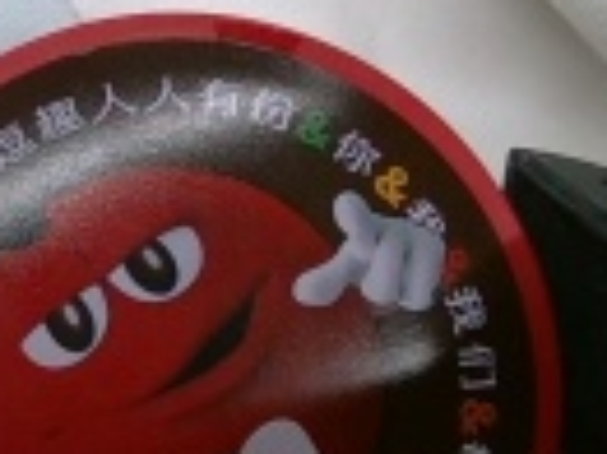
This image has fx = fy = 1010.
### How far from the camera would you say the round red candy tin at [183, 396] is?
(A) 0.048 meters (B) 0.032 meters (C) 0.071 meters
(C) 0.071 meters

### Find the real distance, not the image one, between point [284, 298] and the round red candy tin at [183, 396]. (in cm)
1.0 centimeters.

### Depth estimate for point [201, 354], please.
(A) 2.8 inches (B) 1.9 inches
(A) 2.8 inches

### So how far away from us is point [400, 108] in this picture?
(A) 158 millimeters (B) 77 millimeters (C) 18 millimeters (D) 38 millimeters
(B) 77 millimeters

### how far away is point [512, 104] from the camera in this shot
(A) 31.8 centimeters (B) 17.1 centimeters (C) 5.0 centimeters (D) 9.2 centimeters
(B) 17.1 centimeters

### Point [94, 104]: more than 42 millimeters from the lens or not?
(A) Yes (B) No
(A) Yes

